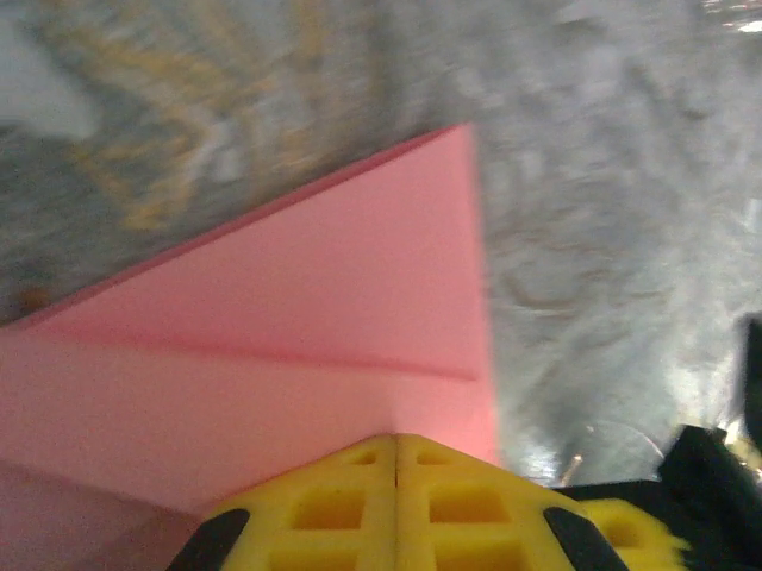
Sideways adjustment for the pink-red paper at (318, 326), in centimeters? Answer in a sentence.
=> To be in line with the pink-red paper at (318, 326), the fingertips should slide 1.2 cm left.
